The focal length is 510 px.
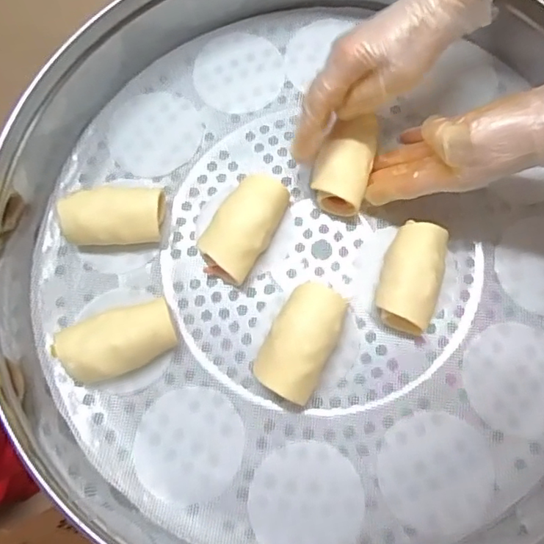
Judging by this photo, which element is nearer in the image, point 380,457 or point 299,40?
point 380,457

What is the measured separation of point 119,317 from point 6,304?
116 mm

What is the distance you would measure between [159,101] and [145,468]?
1.084 ft

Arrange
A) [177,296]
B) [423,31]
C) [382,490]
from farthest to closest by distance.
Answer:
[177,296], [382,490], [423,31]

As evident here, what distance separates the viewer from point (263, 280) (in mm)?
458

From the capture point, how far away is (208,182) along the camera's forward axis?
48.6cm

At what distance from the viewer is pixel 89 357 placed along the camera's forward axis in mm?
414

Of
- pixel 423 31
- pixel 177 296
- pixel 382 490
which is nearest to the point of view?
pixel 423 31

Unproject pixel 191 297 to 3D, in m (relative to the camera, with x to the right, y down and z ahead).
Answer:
(-0.070, 0.022, 0.461)

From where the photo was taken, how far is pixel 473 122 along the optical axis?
334 mm

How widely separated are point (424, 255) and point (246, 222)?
14.8cm

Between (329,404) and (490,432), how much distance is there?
132mm

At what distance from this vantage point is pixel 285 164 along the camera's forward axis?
480 mm

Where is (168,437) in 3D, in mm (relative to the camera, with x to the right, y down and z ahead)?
(-83, 134, 437)

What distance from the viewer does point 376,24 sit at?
1.226ft

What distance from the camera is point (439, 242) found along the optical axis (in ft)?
1.339

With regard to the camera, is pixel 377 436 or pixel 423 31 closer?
pixel 423 31

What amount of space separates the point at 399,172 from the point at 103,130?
282mm

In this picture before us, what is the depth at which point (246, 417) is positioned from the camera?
0.433 metres

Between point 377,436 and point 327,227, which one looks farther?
point 327,227

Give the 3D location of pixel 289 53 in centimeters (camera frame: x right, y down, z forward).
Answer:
(1.8, -21.8, 50.2)

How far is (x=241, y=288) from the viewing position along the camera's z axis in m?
0.457

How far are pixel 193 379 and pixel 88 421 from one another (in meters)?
0.092
